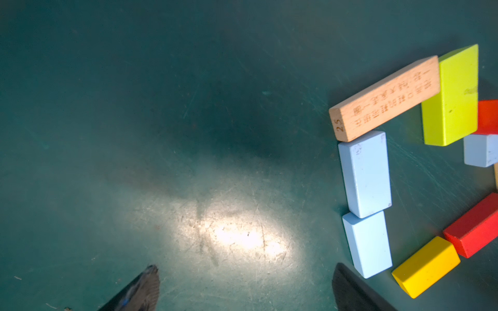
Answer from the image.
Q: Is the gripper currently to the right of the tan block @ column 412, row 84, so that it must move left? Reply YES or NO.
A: NO
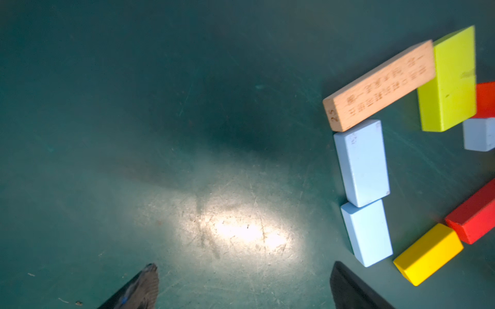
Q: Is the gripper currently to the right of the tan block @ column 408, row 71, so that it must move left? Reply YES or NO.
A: NO
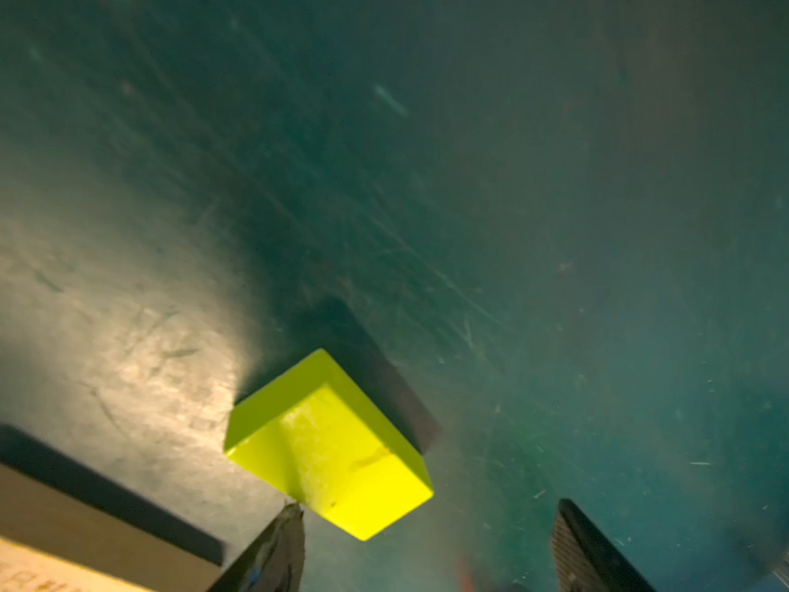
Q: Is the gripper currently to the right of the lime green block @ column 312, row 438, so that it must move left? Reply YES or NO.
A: YES
